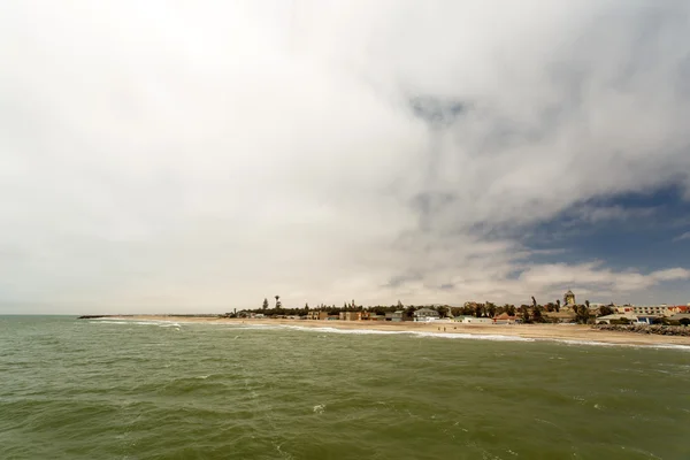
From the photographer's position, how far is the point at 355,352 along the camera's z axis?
49375mm

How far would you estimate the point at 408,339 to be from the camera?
235 ft

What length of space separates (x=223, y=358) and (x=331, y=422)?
29820 mm

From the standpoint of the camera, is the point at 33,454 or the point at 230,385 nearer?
the point at 33,454

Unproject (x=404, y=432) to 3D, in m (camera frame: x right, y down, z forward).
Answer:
(3.27, 11.21, 17.39)

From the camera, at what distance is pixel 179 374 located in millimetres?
32438

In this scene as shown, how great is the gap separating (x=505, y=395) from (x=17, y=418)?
34089mm

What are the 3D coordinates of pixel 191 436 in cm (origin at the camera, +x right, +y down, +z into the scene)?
(-827, 1112, 1695)

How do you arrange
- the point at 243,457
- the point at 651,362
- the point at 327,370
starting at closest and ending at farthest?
the point at 243,457
the point at 327,370
the point at 651,362

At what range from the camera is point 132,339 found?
231ft

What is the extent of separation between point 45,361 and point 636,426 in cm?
6074

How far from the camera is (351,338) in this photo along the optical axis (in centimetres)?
7562

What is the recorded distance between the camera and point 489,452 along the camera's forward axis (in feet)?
49.6

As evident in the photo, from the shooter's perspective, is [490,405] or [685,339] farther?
[685,339]

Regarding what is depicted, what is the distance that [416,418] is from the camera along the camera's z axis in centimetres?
1955

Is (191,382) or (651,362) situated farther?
(651,362)

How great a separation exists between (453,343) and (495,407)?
45.2 meters

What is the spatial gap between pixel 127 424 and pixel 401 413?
1685 cm

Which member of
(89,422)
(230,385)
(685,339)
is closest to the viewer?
(89,422)

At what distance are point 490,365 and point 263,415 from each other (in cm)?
2854

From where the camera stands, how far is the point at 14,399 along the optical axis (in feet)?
79.2

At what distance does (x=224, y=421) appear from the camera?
19203 millimetres

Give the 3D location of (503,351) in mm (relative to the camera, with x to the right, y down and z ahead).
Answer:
(25316, 19424, 50406)
